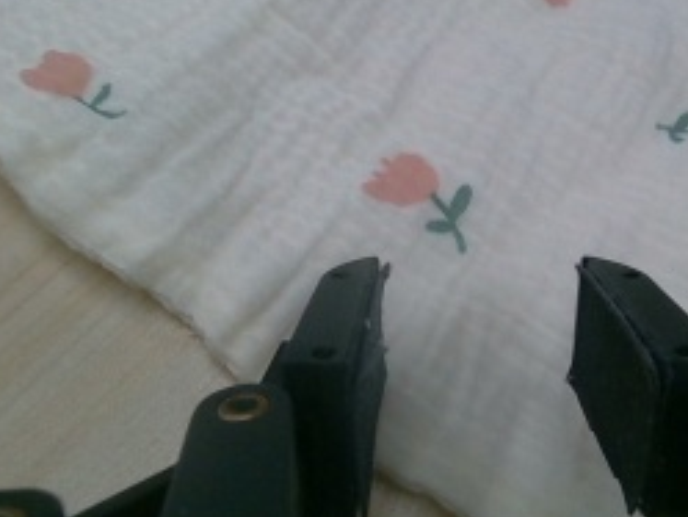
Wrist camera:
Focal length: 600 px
Quick one: depth of the fabric located at x=487, y=145? Reply in plain English.
The camera is 151 mm from the fabric located at x=487, y=145.

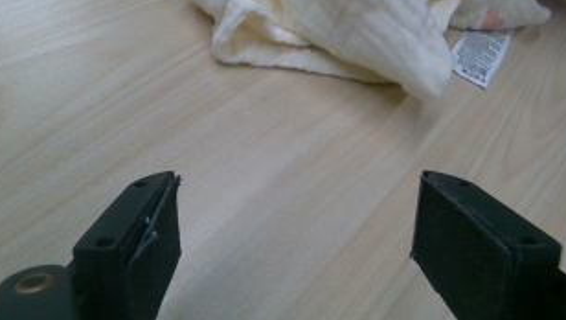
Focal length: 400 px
Quick one: depth of the cloth located at x=329, y=8? Reply in plain English.
The camera is 205 mm from the cloth located at x=329, y=8.

